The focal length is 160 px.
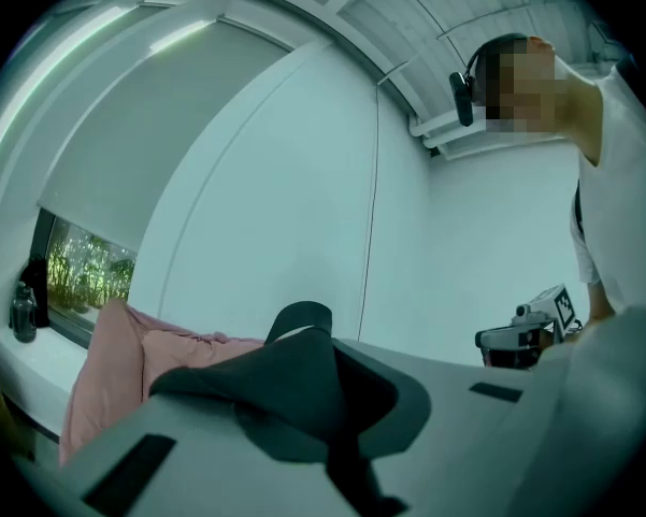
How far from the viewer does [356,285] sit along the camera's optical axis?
72.5cm

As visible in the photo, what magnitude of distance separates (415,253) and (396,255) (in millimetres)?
274

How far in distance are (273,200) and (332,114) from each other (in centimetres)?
58.6

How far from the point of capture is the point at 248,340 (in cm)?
45.7

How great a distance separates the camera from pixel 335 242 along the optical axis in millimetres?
661

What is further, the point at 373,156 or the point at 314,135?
the point at 373,156

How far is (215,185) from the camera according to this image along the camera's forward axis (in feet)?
1.36

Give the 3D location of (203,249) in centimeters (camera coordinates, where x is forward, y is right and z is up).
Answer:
(40.4, -34.2, 2.4)

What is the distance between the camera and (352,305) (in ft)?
2.33

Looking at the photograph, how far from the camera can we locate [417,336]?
107.4 centimetres

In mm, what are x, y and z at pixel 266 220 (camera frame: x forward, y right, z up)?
(506, -186, 123)

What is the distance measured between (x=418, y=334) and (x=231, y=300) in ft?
4.19

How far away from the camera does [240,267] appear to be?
46.3 centimetres

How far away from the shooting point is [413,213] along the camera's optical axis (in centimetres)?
105.5

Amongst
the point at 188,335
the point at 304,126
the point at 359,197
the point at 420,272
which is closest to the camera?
the point at 188,335

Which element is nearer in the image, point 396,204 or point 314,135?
point 314,135

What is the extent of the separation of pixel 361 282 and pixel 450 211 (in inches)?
44.26

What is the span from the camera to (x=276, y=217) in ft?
1.72

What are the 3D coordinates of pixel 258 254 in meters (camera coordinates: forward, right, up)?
(0.494, -0.205, 0.014)

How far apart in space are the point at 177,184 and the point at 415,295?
1.39 meters

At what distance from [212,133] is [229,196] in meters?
0.22

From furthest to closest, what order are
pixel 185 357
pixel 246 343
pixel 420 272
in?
pixel 420 272 > pixel 246 343 > pixel 185 357

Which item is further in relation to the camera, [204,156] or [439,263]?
[439,263]
